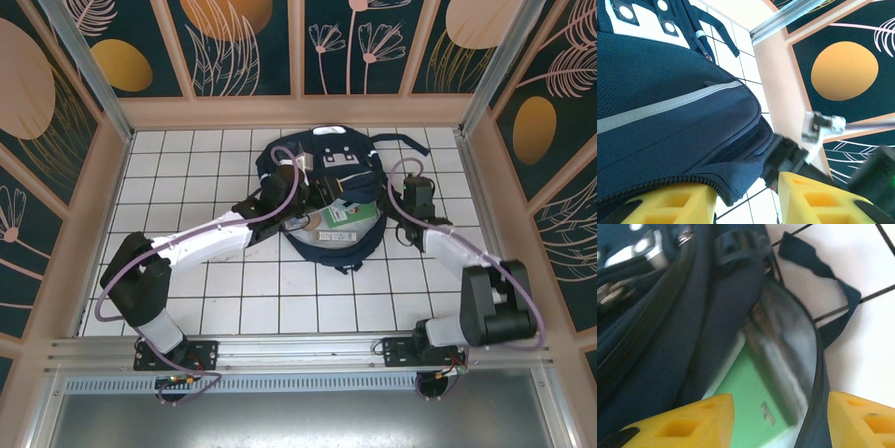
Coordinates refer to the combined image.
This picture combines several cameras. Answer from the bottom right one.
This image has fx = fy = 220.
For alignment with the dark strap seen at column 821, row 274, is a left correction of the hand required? No.
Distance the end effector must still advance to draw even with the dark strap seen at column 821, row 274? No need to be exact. Estimated 0.14 m.
